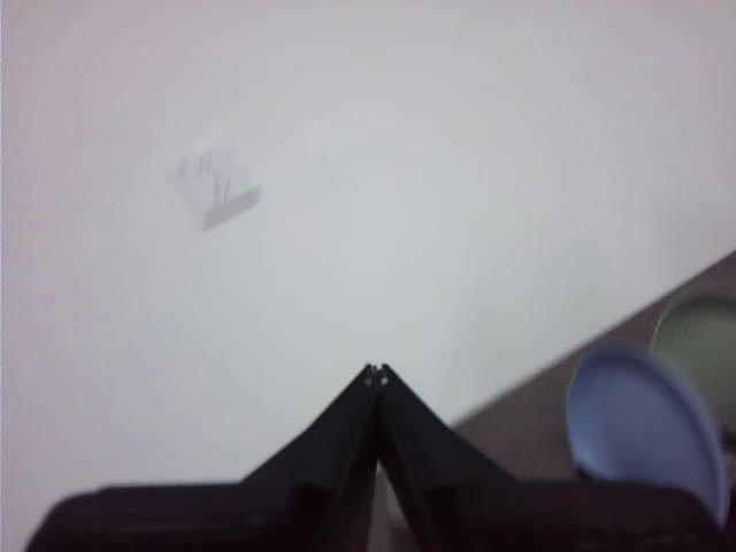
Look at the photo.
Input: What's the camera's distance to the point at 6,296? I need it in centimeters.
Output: Approx. 66.2 cm.
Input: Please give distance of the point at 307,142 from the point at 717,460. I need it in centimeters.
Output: Approx. 61.6 cm.
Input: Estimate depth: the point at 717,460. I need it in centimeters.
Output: Approx. 40.8 cm.
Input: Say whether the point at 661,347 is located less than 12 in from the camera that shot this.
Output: No.
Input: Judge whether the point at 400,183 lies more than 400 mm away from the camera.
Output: Yes.
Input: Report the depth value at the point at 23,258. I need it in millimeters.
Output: Approx. 668 mm.
